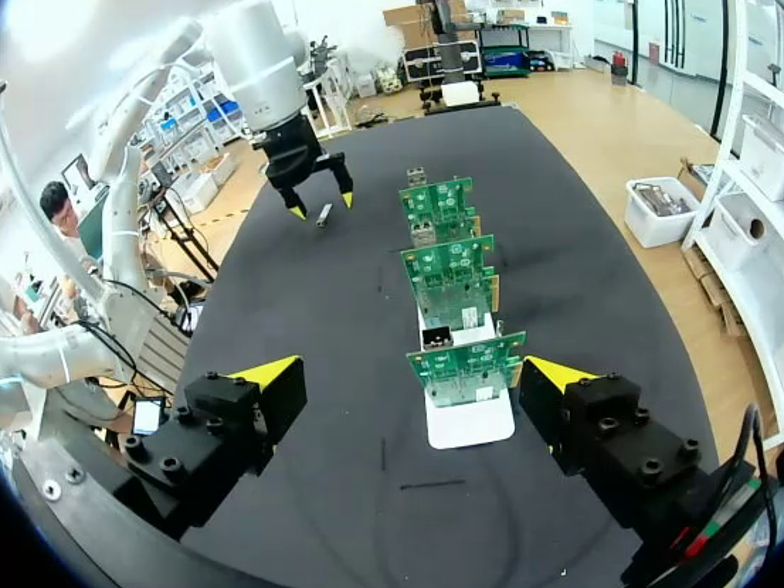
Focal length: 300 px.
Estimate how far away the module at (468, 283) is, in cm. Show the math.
True size ~ 6.7 cm
Edges: (414, 293), (498, 278)
Size in pixels = sqrt((498 - 414)**2 + (293 - 278)**2) = 85 px
Depth = focal length * true size / size in pixels = 300 * 6.7 / 85 = 23.6 cm
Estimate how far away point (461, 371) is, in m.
0.179
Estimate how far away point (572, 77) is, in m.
3.101
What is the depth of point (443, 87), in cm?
222.4
